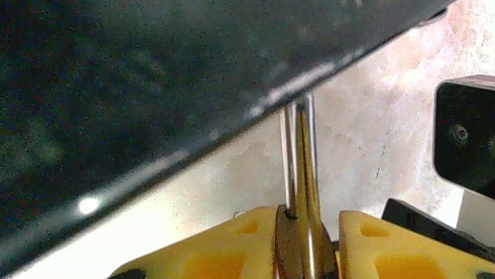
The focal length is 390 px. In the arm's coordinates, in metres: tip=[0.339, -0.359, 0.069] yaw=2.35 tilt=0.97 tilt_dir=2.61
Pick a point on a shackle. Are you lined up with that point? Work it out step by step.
Shackle: pixel (299, 162)
Spot straight below the gripper: (310, 228)
Offset right in the picture ≈ -0.004 m
Offset up in the picture ≈ 0.018 m
Picture right, in the arm's axes = (cos(yaw), sin(yaw)) = (cos(2.35), sin(2.35)) = (-0.703, 0.711)
Picture up, in the arm's axes = (-sin(yaw), cos(yaw)) = (-0.711, -0.703)
Move = offset right × picture right + offset up × picture up = -0.004 × (-0.703, 0.711) + 0.018 × (-0.711, -0.703) = (-0.010, -0.015) m
New position = tip + move = (0.339, -0.359) + (-0.010, -0.015) = (0.329, -0.374) m
Length of the move = √((-0.010)² + (-0.015)²) = 0.018 m
Lined up (within 0.02 m)? 0.018 < 0.02, so yes
